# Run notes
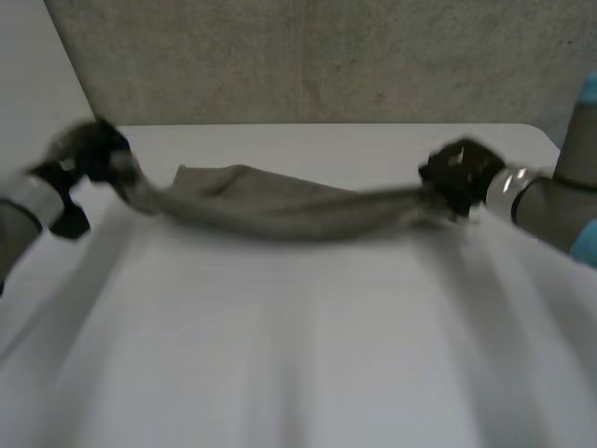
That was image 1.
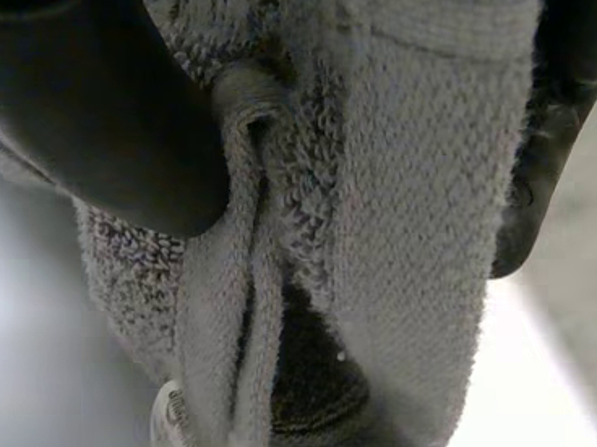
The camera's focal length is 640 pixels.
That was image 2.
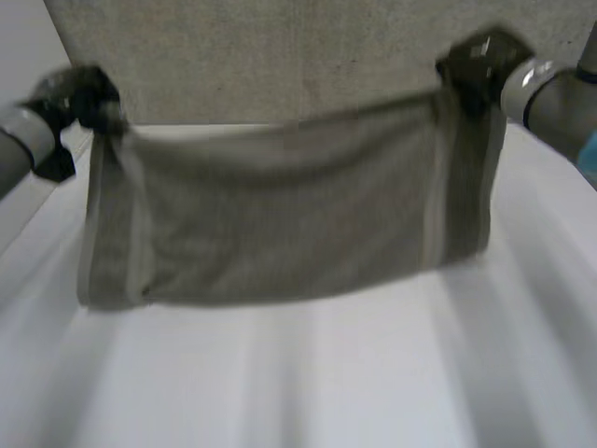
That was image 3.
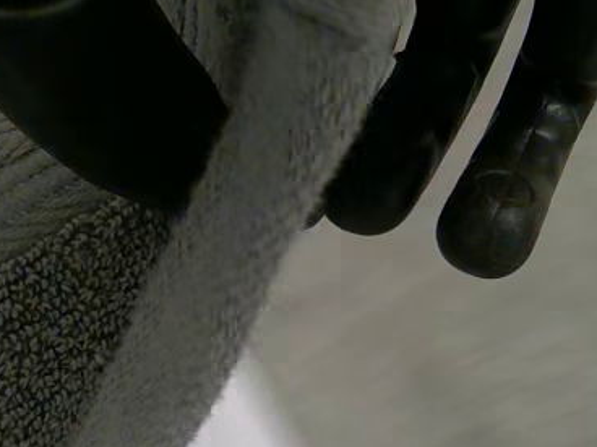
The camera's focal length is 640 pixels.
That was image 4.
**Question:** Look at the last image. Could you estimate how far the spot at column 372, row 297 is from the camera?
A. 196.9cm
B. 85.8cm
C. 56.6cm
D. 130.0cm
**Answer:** C.

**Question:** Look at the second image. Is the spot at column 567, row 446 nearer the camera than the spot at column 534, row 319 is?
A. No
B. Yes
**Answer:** B.

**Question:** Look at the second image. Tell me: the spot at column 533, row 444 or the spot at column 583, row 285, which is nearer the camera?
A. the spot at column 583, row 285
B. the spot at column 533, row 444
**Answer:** B.

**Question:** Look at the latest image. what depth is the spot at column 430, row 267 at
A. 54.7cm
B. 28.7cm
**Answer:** A.

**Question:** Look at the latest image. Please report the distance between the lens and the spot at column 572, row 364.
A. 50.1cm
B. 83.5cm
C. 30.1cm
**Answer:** A.

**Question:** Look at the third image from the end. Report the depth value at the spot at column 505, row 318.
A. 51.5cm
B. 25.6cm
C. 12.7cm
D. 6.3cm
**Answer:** A.

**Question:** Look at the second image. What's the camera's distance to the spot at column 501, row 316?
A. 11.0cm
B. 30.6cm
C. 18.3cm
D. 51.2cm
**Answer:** D.

